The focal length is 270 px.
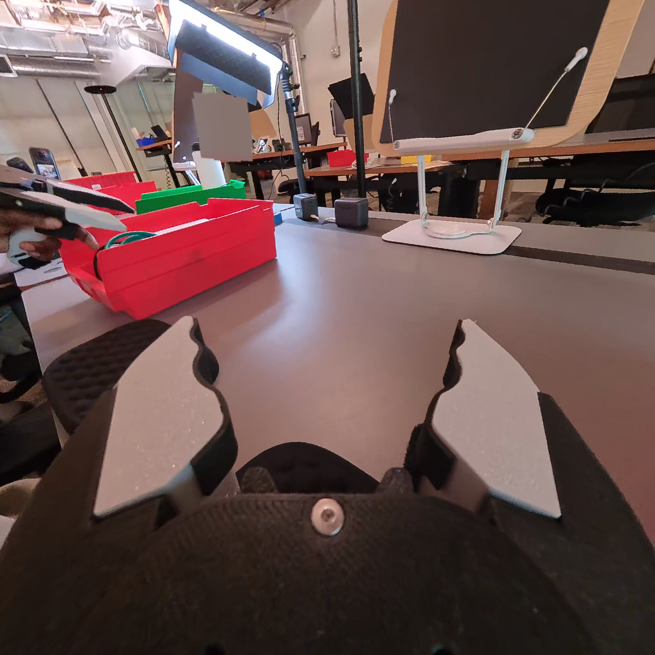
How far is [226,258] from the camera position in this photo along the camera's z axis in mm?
451

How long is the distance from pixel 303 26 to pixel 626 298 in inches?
258.38

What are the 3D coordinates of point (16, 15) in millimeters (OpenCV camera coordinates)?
(-4349, -4368, 3848)

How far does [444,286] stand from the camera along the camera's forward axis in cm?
37.7

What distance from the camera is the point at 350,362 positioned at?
0.885 ft

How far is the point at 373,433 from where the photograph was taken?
0.665 ft

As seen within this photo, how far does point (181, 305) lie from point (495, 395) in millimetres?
430

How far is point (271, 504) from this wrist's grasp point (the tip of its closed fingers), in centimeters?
10.2

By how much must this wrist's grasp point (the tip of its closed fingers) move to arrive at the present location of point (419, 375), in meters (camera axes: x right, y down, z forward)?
(0.082, 0.051, 0.101)

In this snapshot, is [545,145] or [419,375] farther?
[545,145]

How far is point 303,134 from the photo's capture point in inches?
137.44

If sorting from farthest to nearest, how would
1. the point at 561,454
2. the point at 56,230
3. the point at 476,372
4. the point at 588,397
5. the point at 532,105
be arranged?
the point at 532,105 → the point at 56,230 → the point at 588,397 → the point at 476,372 → the point at 561,454

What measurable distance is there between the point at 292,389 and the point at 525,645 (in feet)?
0.716

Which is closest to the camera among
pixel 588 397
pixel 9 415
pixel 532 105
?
pixel 588 397

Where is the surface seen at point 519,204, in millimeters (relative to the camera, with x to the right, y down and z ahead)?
(2247, -1436, 3218)

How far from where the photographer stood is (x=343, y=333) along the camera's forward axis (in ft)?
1.016

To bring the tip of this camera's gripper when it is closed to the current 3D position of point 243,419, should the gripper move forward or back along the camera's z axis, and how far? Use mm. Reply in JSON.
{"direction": "forward", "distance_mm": 81}

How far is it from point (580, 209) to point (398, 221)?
1.410 metres

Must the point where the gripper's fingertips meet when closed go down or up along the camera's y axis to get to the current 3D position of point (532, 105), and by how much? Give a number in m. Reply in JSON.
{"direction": "up", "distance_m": 0.286}

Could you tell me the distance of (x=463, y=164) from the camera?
1.622m

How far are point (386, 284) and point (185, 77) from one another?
126.4cm

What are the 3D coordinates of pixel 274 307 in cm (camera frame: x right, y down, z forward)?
(-7.3, -2.8, 37.9)

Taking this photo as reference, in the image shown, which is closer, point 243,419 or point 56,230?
point 243,419

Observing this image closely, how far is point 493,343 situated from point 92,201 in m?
0.500

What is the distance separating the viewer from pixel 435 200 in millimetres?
3221

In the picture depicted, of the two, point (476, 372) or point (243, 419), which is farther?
point (243, 419)

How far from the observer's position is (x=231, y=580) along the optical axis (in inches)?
1.67
